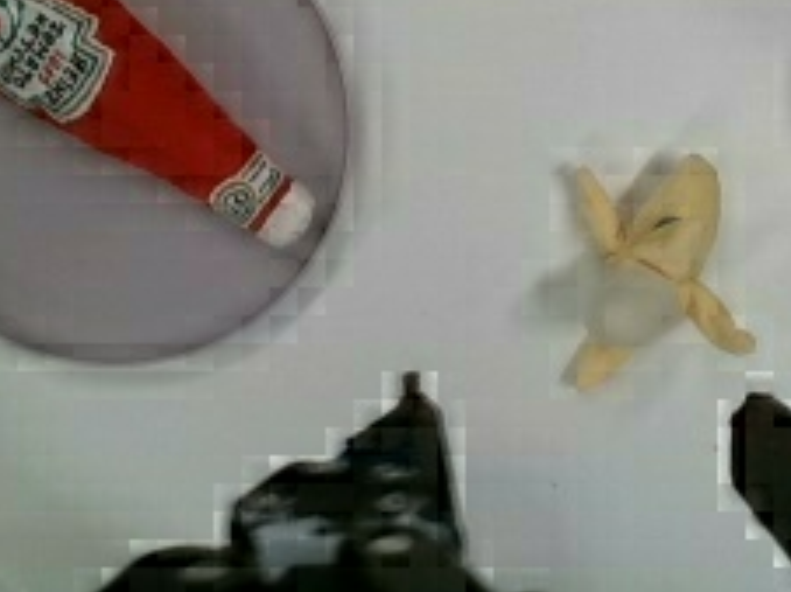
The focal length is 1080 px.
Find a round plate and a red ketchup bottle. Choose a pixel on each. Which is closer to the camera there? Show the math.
Round plate: pixel (64, 250), depth ≈ 55.8 cm
Red ketchup bottle: pixel (15, 12), depth ≈ 48.3 cm
Comparison: 48.3 < 55.8
Answer: red ketchup bottle
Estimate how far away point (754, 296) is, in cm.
55.7
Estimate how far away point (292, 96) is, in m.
0.55
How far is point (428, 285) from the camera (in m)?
0.56
